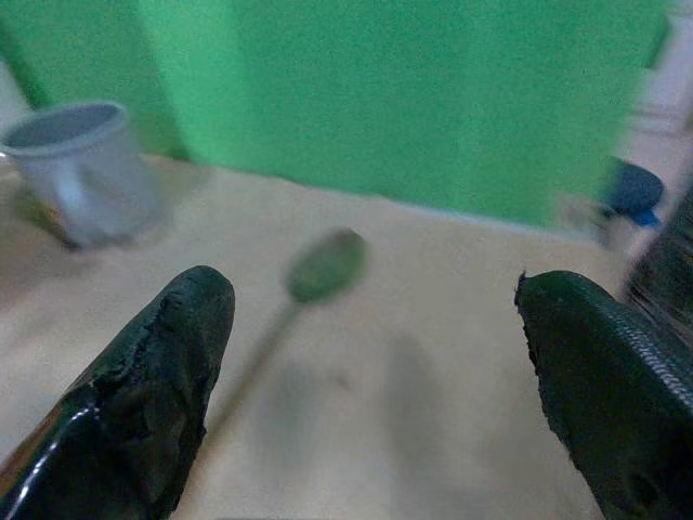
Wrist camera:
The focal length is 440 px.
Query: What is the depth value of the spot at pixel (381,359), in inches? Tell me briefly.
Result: The depth of the spot at pixel (381,359) is 8.4 in.
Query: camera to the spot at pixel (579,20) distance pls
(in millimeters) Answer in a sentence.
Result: From the lens, the spot at pixel (579,20) is about 200 mm away.
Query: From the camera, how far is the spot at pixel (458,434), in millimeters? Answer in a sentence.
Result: The spot at pixel (458,434) has a depth from the camera of 181 mm.
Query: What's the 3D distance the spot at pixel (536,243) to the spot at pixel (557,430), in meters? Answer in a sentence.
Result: The estimated distance from the spot at pixel (557,430) to the spot at pixel (536,243) is 0.199 m.
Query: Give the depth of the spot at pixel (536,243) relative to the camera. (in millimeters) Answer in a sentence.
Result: Looking through the camera, the spot at pixel (536,243) is about 265 mm away.
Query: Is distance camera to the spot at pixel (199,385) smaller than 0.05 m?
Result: No.
